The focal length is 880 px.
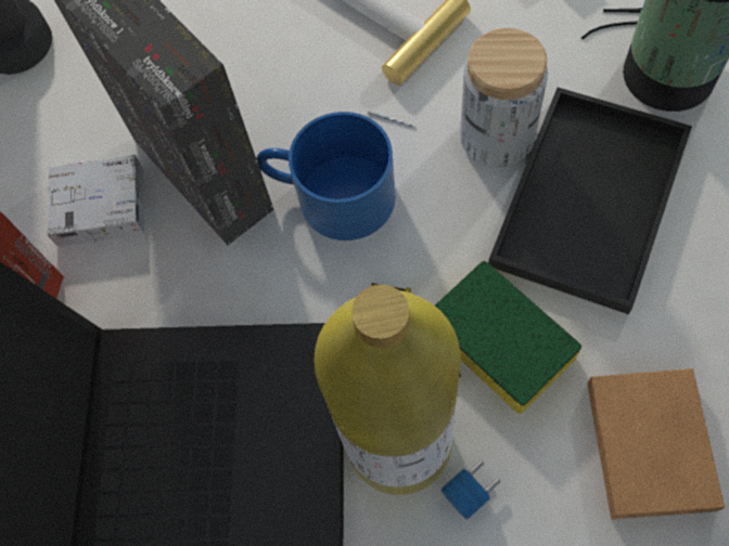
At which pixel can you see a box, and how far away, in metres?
(175, 106), 0.628 metres

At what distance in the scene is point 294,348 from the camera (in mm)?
771

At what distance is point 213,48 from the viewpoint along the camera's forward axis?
36.26 inches

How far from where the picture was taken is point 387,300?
46.2 centimetres

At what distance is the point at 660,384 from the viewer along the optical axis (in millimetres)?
728

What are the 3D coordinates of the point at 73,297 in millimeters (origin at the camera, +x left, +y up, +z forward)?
(271, -23, 818)

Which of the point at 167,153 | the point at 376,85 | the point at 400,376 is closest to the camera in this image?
the point at 400,376

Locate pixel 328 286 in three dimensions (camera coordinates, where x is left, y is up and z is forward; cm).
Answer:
(3.3, -1.2, 80.5)

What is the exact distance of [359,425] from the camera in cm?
51.8

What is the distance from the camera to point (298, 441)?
73.8cm

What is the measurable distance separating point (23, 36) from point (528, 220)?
1.786 ft

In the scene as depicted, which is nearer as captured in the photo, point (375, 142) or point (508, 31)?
point (508, 31)

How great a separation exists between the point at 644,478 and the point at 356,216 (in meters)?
0.32

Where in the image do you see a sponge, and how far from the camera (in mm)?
(507, 337), 740 mm

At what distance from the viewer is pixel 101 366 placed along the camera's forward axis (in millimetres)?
776

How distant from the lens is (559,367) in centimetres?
72.7

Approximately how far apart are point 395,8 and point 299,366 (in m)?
0.38

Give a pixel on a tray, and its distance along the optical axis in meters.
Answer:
(591, 199), 0.819 meters

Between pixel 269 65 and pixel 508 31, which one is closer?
pixel 508 31

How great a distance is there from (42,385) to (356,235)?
30.1cm
